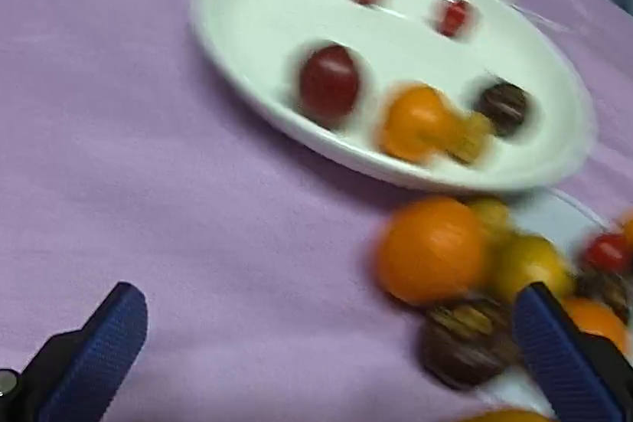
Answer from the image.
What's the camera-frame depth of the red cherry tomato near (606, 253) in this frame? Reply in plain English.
Looking through the camera, the red cherry tomato near (606, 253) is about 211 millimeters away.
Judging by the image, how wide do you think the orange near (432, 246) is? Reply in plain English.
From the image, the width of the orange near (432, 246) is estimated at 44 millimeters.
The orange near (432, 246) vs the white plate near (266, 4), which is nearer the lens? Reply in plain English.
Of the orange near (432, 246) and the white plate near (266, 4), the one in front from the camera's view is the orange.
